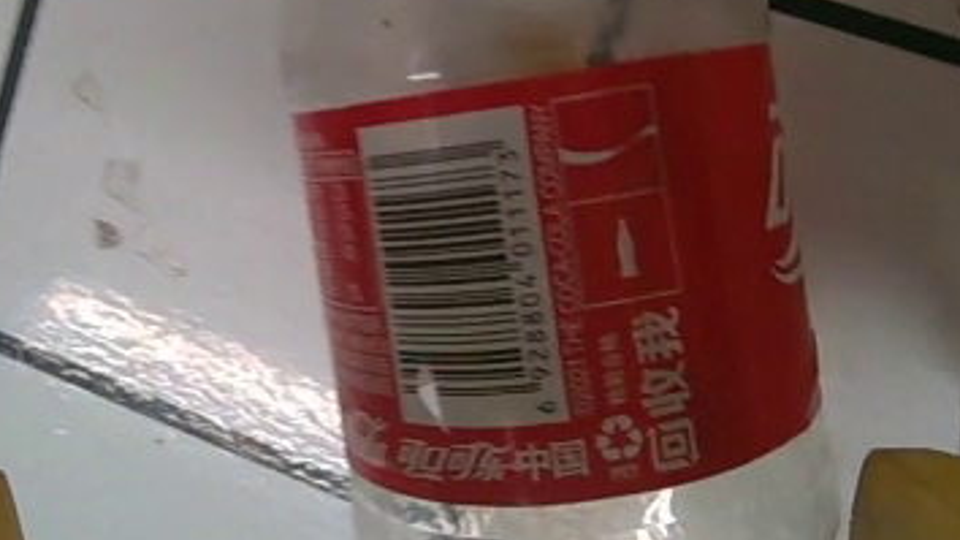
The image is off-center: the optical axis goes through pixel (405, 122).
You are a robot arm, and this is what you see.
> Tell me the x, y, z offset in millimetres from the gripper's fingertips to the red-label bottle, along camera axes x right, y down, z forward.
(13, -19, 18)
